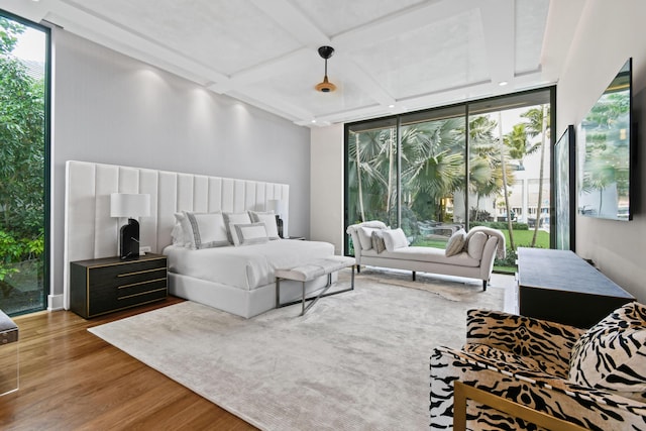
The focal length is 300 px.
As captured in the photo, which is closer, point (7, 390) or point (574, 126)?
point (7, 390)

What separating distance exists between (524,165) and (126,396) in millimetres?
5703

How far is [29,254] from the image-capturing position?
3.15 m

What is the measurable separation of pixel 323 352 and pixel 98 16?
3.78 meters

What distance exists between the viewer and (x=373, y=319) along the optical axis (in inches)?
119

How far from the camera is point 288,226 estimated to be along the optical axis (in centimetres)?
629

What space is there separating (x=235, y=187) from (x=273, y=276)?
225 centimetres

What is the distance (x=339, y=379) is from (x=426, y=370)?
597mm

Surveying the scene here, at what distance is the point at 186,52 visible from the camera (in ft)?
12.2

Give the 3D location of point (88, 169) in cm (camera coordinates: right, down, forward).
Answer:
(-254, -50, 329)

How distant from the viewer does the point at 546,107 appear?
4.75 m

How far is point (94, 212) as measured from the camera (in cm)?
336

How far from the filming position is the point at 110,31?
318cm

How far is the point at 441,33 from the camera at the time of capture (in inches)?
128

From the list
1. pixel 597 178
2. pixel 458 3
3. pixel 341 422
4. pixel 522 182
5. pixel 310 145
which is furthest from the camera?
pixel 310 145

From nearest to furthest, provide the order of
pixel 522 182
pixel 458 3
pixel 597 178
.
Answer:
1. pixel 597 178
2. pixel 458 3
3. pixel 522 182

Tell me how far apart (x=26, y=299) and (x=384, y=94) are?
17.0ft

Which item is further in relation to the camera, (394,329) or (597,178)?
(394,329)

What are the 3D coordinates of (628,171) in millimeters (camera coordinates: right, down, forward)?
(1655, -241, 1648)

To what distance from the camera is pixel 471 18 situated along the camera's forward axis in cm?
300

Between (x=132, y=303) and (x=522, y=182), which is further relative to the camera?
(x=522, y=182)

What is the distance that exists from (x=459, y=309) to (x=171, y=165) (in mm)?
4159

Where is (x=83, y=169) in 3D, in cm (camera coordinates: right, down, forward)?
(-256, -50, 324)
